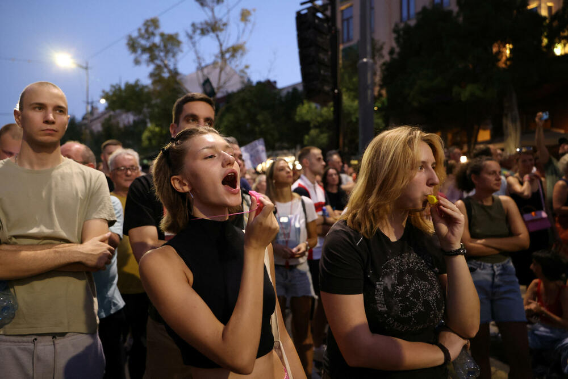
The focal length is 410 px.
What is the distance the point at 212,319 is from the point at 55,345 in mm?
1204

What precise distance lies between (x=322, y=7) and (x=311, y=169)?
4.92 meters

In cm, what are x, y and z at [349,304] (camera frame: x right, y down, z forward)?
(30, 53, 189)

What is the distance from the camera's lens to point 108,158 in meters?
5.31

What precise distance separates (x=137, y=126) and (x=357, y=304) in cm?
4266

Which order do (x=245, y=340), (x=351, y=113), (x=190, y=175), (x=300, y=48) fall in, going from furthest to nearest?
(x=351, y=113)
(x=300, y=48)
(x=190, y=175)
(x=245, y=340)

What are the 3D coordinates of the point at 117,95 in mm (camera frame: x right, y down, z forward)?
(-13311, -7509, 32750)

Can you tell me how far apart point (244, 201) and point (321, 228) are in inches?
100

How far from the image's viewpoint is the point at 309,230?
4.66 m

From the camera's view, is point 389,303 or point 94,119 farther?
point 94,119

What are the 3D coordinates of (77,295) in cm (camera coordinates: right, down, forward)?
(-115, 59, 227)

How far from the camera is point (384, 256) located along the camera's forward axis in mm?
2018

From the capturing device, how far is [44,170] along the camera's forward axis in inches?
89.9

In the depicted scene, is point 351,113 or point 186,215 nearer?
point 186,215

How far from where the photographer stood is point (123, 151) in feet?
14.2

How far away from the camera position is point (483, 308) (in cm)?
344

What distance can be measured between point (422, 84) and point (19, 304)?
878 inches

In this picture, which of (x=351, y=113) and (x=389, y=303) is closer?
(x=389, y=303)

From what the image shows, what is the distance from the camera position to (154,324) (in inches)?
96.0

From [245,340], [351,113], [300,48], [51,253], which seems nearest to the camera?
[245,340]

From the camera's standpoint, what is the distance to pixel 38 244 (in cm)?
219

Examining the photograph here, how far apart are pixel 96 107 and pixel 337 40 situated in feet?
235

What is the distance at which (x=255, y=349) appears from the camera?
151 cm
